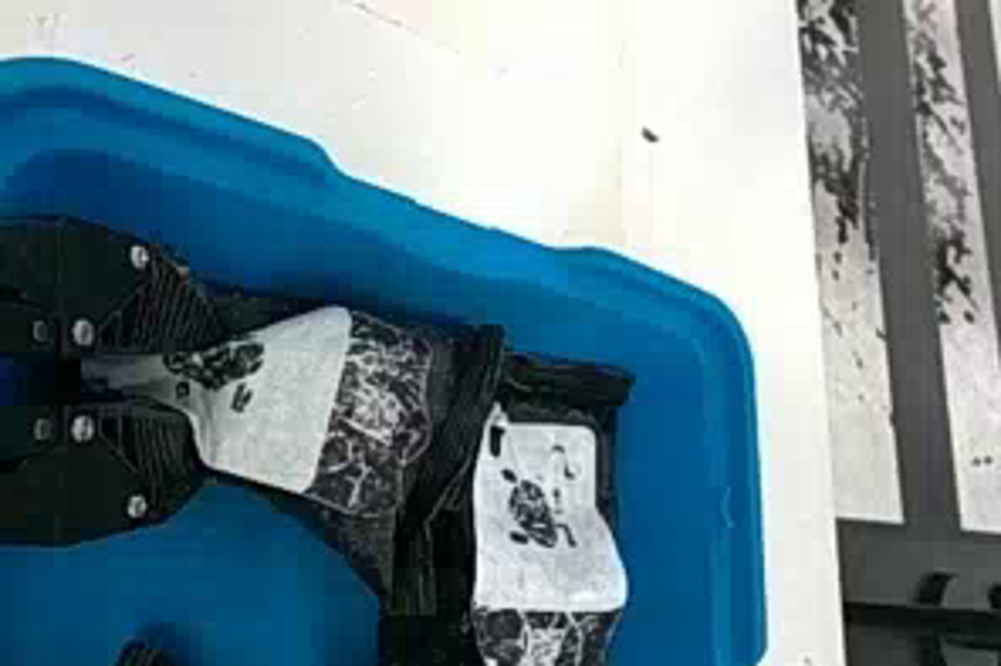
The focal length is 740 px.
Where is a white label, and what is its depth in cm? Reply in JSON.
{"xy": [549, 556], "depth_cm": 22.0}
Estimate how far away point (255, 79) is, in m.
0.25
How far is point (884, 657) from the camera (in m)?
1.69
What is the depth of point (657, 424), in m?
0.26
